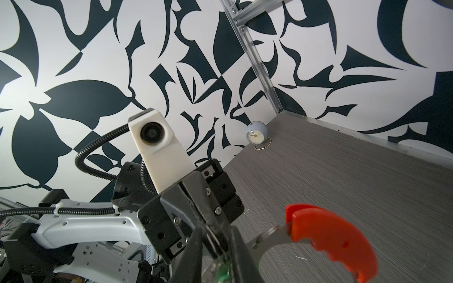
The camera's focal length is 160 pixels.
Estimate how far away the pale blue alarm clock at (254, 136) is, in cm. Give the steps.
Physical size ≈ 8.5 cm
Edges: (247, 139), (267, 131)
Apparent size = √((267 − 247)² + (139 − 131)²) = 22 px
Distance from the camera = focal length × physical size ÷ apparent size = 160 × 8.5 ÷ 22 = 61.8 cm
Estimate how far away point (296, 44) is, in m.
0.468
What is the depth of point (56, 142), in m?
0.543
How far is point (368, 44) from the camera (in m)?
0.329
